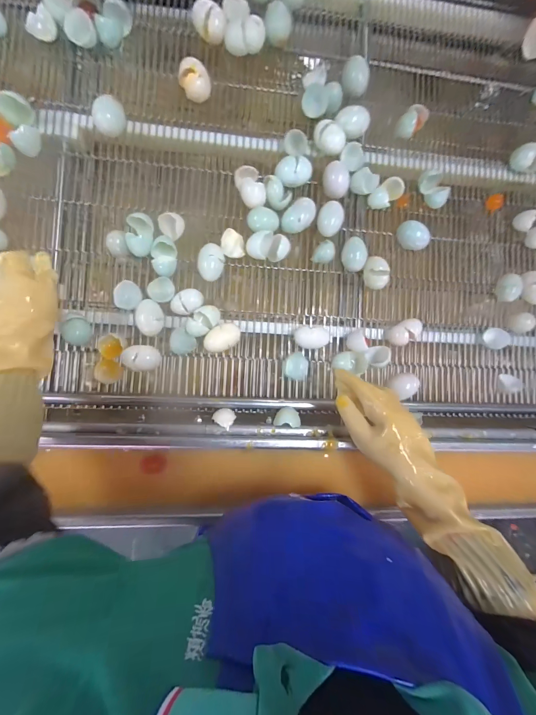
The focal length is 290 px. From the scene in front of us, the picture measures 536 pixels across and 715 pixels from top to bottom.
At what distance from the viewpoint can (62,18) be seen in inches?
18.45

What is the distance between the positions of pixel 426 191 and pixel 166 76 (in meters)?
0.52

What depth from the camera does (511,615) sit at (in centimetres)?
28.7

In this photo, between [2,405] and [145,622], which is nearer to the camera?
[145,622]

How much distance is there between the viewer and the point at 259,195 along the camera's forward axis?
0.50 m

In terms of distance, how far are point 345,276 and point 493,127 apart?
53.0 cm

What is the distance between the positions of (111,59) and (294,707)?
0.82 m

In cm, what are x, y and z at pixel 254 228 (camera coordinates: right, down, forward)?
(-2.4, -22.1, 49.9)

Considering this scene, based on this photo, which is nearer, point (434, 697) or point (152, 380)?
point (434, 697)

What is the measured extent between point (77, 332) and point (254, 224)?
0.34 metres

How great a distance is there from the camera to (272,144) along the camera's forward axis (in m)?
0.53

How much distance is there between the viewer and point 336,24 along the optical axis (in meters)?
0.55

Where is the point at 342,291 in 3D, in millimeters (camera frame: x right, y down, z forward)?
(139, -122, 539)

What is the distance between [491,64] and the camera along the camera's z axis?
0.60 m

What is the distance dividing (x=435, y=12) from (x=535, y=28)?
190mm

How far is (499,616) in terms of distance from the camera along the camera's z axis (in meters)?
0.29

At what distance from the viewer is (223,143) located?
1.721 feet

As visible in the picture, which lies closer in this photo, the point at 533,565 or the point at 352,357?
the point at 352,357

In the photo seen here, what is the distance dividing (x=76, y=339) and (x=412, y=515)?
54.3 centimetres

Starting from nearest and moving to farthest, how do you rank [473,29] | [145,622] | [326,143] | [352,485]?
[145,622] → [352,485] → [326,143] → [473,29]

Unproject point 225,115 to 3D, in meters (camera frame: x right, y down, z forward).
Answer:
(-0.076, -0.432, 0.518)

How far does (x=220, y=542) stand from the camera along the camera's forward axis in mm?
267

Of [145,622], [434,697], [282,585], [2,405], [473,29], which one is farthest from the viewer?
[473,29]
